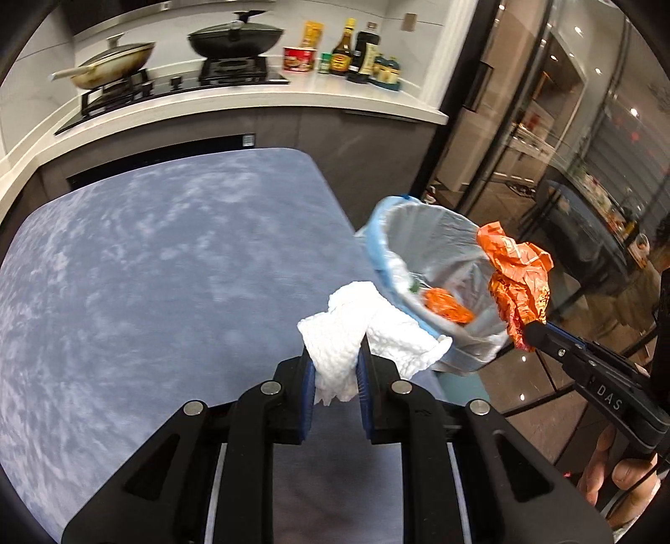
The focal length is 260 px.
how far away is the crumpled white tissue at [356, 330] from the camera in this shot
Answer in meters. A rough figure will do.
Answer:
0.10 m
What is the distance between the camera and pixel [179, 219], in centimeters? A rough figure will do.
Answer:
28 cm
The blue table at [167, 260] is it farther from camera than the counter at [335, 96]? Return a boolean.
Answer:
false
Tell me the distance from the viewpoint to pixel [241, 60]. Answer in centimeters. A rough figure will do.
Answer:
60 cm
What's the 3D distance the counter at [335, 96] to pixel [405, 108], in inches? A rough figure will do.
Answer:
10 in
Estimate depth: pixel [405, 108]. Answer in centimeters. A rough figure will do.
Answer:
66 cm
